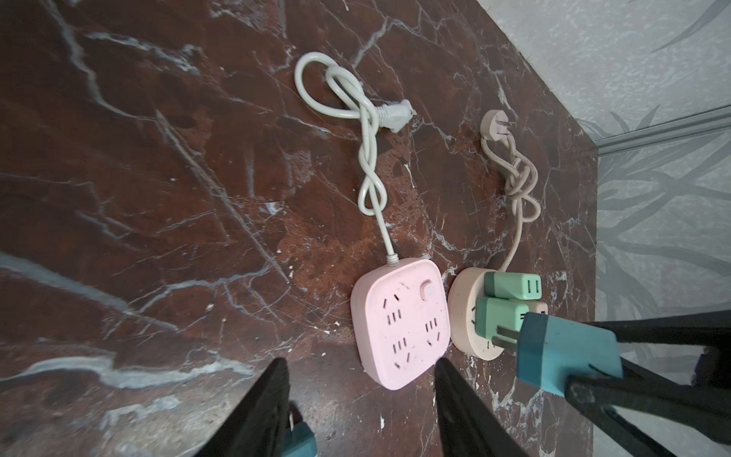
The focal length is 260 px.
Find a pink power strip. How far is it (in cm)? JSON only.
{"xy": [399, 311], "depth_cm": 23.1}
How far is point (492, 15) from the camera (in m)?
0.429
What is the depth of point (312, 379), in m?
0.214
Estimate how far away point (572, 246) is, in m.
0.529
